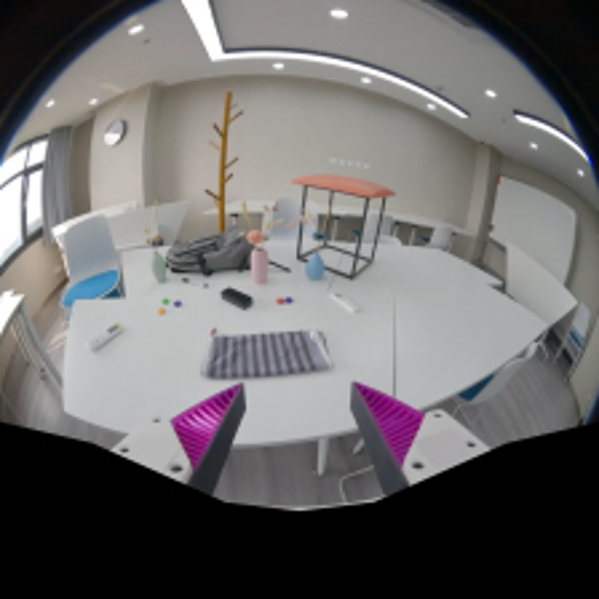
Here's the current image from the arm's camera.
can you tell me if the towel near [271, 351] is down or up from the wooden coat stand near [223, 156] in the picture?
Down
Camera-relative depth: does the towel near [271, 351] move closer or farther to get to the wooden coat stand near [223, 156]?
Farther
